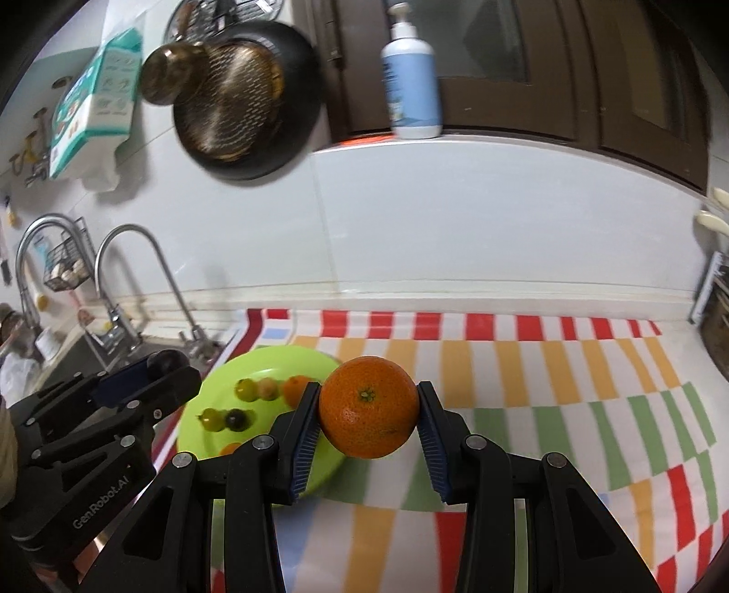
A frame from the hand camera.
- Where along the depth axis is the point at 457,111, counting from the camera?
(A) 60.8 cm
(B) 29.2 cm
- B
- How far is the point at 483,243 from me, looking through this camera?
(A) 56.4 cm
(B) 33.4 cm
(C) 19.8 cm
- B
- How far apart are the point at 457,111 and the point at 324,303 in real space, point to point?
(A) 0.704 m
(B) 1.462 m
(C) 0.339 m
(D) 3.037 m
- C
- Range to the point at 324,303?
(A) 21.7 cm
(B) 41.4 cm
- B
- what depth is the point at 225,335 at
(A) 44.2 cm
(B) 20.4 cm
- A
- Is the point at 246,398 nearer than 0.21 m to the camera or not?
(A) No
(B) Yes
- A
